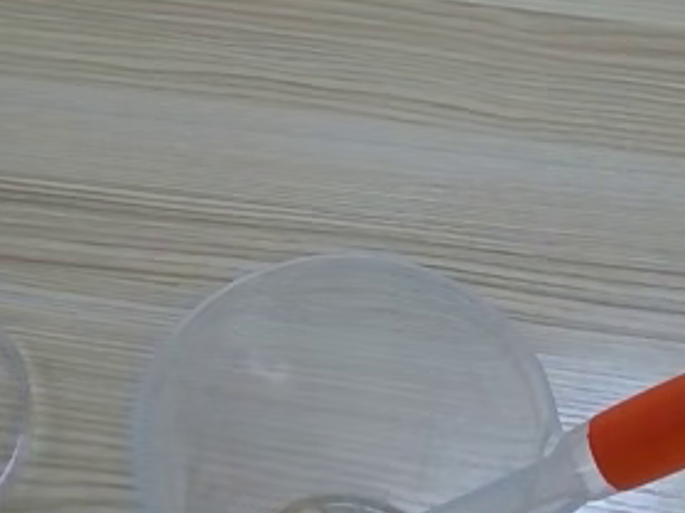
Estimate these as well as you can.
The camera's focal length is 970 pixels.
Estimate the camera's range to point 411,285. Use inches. 7.7 in
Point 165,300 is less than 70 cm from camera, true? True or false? true
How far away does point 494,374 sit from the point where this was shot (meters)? 0.191 m
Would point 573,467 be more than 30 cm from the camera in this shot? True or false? false
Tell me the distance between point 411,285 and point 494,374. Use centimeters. 2.4 cm
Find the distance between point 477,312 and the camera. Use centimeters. 19.1 cm
